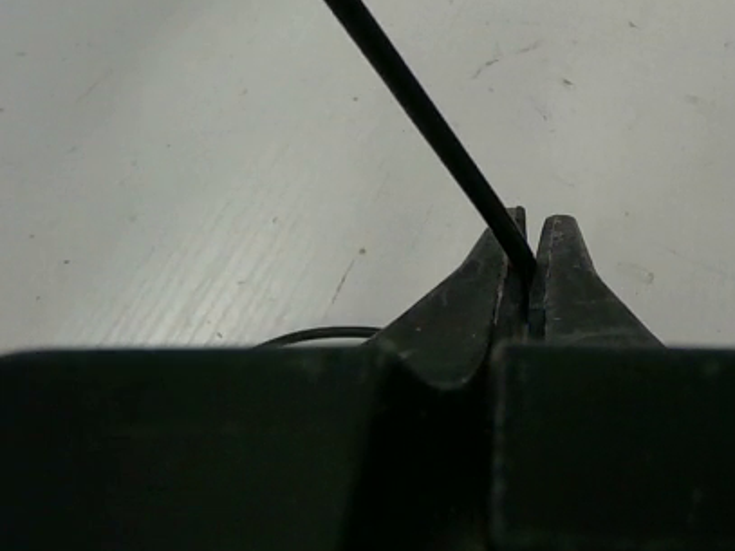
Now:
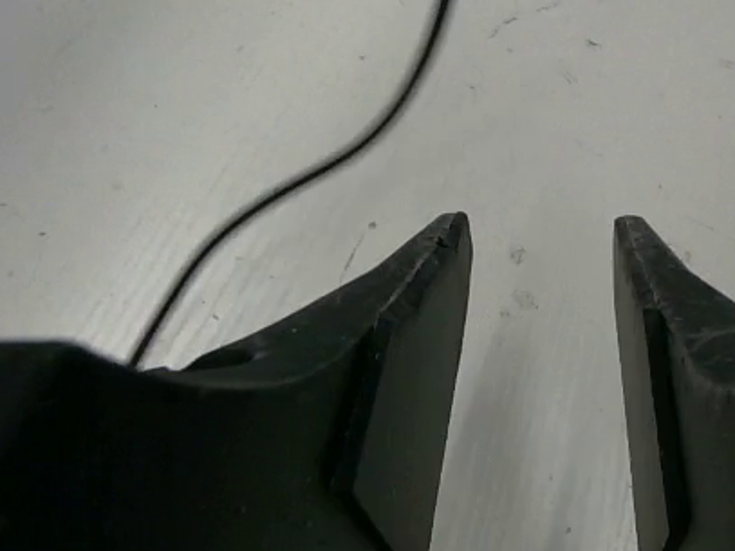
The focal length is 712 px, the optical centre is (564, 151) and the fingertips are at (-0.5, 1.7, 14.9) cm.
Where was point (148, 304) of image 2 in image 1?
[160, 323]
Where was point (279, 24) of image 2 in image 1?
[279, 69]
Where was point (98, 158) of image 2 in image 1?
[115, 192]
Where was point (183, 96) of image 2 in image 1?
[192, 136]
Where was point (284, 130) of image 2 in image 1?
[284, 166]
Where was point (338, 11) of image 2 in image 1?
[334, 56]
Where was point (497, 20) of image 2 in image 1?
[480, 62]
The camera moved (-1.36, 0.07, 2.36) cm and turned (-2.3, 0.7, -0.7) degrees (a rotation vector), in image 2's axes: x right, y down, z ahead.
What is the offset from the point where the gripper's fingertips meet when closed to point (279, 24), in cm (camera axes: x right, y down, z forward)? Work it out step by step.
In image 1: (279, 69)
Lens distortion: small
Without the rotation = (279, 69) rotated by (2.3, -0.7, 0.7) degrees = (268, 36)
Shift in y = 36 - 24 = 12 px
Pixels from centre = 36 - 151 = -115 px
Depth = (focal length * move down - pixels from centre * move ahead) / shift = (712 * 0.07 - (-115) * 2.36) / 12 = (49.84 - (-271.4)) / 12 = 321.24 / 12 = 26.8 cm
Right of the camera = (x - centre x) * depth / focal length = (279 - 564) * 26.8 / 712 = -10.7 cm
Down from the camera = (y - centre y) * depth / focal length = (24 - 151) * 26.8 / 712 = -4.8 cm
Offset = (right, down, depth) - fingertips = (-10.7, -4.8, 26.8) - (-0.5, 1.7, 14.9) = (-10.2, -6.5, 11.9) cm
Between the fingers? no
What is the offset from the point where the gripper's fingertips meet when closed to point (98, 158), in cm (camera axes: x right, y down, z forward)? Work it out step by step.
In image 1: (115, 192)
Lens distortion: small
Without the rotation = (115, 192) rotated by (2.3, -0.7, 0.7) degrees = (103, 158)
Shift in x = 103 - 98 = 5 px, too small to triangulate
Depth by eye ~ 23.2 cm
Right of the camera ~ -15.4 cm
Down from the camera ~ 0.2 cm
Offset = (right, down, depth) - fingertips = (-15.4, 0.2, 23.2) - (-0.5, 1.7, 14.9) = (-14.9, -1.5, 8.3) cm
Between the fingers? no
